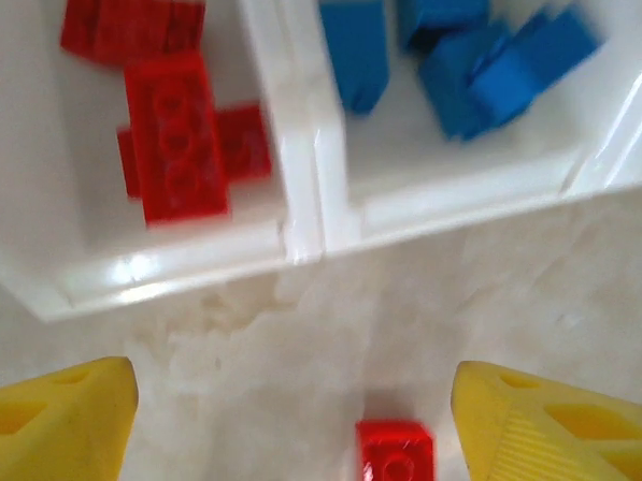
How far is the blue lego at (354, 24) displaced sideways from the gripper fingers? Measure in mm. 25 mm to the right.
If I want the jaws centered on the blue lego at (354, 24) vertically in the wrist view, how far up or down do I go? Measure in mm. 71 mm up.
